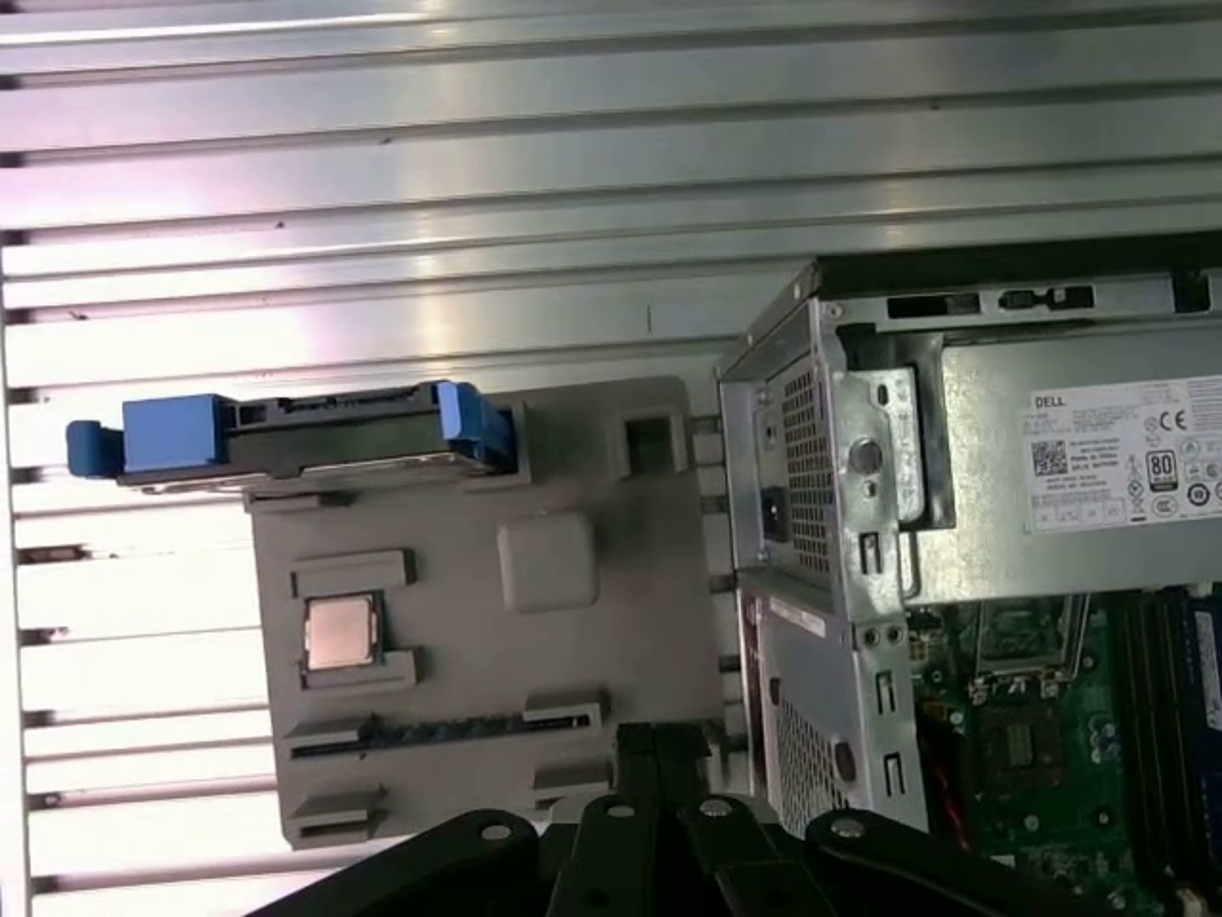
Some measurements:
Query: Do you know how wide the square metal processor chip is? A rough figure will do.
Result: 3 cm
